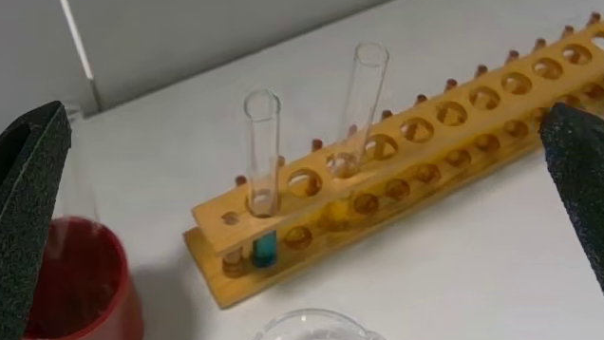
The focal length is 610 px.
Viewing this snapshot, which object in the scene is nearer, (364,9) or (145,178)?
(145,178)

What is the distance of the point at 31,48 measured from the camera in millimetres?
463

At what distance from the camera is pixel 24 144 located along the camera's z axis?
103 millimetres

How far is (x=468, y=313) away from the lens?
0.442m

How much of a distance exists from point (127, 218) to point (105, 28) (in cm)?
15.7

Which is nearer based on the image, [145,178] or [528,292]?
[528,292]

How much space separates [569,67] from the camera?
46.9 cm

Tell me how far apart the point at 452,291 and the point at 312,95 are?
211mm

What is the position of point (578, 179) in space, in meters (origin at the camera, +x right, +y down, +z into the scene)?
(0.048, 0.001, 0.112)

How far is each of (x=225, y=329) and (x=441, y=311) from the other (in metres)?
0.151

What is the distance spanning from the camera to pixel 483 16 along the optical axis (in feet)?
2.056

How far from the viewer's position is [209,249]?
0.453 m

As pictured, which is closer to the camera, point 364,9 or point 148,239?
point 148,239

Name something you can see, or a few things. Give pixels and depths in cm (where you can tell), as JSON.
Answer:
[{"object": "wooden rack", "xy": [507, 87], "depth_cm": 46.4}, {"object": "dark red cup", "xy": [86, 316]}]

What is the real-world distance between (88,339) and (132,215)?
152mm

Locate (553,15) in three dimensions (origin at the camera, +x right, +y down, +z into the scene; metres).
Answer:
(0.251, -0.156, 0.628)

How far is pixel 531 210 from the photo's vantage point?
49.4cm

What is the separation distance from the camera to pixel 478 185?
0.506 m
